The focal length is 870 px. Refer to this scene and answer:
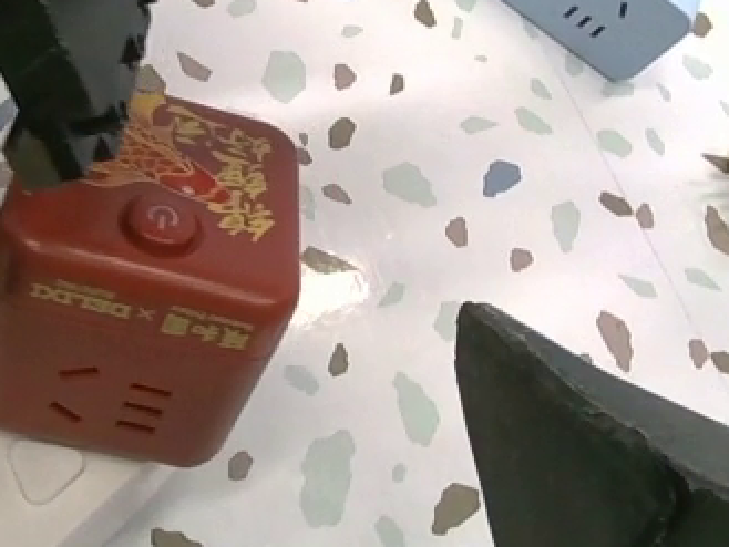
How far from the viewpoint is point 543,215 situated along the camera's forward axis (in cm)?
31.5

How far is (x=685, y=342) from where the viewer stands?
1.056 ft

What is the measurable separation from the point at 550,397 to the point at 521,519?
0.070 feet

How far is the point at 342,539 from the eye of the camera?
249 millimetres

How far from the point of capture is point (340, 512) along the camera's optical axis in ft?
0.822

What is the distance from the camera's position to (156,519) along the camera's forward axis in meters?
0.229

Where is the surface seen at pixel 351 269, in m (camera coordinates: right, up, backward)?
(-0.005, 0.002, -0.276)

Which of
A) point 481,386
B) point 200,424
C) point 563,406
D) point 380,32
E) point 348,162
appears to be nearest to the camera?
point 563,406

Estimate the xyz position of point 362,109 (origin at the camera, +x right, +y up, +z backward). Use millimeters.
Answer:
(-1, 57, -298)

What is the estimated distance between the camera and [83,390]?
0.522ft

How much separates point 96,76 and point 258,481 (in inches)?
6.21

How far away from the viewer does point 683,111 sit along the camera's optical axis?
362 mm

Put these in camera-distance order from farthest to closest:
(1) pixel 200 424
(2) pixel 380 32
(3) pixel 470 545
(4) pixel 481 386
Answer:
(2) pixel 380 32, (3) pixel 470 545, (1) pixel 200 424, (4) pixel 481 386

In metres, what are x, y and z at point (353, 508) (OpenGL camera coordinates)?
(-0.004, -0.065, -0.253)

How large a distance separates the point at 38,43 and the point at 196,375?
0.075 metres

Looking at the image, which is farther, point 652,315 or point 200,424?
point 652,315

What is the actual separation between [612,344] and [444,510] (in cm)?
8.7

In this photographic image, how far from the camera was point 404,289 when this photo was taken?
282mm

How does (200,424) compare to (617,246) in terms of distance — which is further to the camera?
(617,246)

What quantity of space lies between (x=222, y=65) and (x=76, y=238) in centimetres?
15.8

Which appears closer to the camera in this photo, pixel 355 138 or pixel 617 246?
pixel 355 138

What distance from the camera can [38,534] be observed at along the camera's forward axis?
6.69 inches

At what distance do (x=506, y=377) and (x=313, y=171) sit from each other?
167 mm
